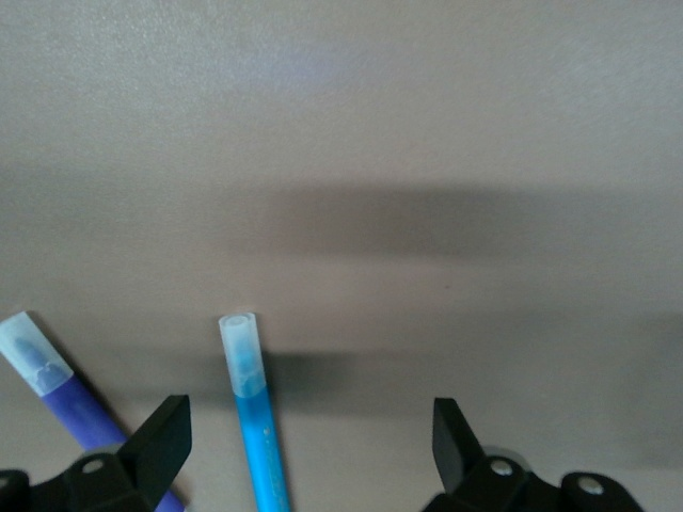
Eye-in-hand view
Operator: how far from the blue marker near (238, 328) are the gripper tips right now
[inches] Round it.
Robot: 2in.
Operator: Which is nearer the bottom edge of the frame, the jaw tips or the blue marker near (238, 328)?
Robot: The jaw tips.
